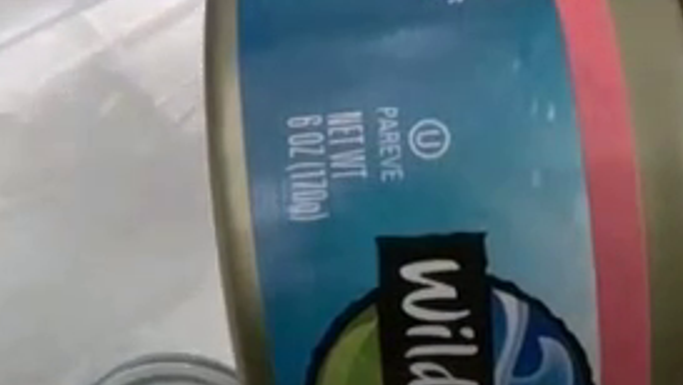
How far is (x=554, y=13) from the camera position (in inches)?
2.83

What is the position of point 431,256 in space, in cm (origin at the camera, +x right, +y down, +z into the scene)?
(0.8, 0.6, 6.9)

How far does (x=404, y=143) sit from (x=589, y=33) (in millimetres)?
19

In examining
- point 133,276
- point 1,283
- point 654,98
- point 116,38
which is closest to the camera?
point 654,98

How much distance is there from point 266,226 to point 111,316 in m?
0.188

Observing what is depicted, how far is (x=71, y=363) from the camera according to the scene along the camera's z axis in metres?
0.229

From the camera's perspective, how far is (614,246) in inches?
2.67

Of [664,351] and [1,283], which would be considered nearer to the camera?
[664,351]

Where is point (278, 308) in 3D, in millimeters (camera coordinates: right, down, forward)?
(-5, 10, 71)

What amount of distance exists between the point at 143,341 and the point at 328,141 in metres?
0.195

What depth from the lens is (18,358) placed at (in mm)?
219

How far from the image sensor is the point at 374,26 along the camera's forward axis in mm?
74

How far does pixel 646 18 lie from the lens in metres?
0.071

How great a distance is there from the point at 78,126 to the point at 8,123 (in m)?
0.024

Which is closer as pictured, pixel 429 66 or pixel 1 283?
pixel 429 66

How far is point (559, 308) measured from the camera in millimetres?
69

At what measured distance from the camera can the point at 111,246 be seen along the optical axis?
0.258 meters

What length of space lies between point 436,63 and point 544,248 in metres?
0.019

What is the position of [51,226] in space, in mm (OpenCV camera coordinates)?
(-85, 10, 245)

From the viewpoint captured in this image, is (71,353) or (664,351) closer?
(664,351)

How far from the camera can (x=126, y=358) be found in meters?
0.242

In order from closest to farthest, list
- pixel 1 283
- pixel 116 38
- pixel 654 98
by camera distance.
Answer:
pixel 654 98
pixel 1 283
pixel 116 38
